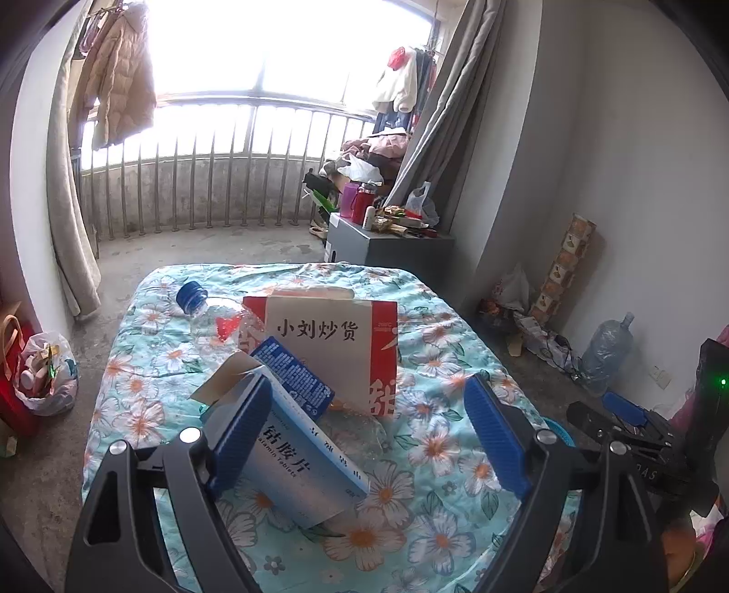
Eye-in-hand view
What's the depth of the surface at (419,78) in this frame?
147.4 centimetres
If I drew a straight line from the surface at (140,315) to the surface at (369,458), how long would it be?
39.7 centimetres
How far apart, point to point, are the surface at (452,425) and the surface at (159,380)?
37.1 centimetres
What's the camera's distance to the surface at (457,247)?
153.8 centimetres
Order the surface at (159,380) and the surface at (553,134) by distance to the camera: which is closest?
the surface at (159,380)
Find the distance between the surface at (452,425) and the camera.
31.7 centimetres
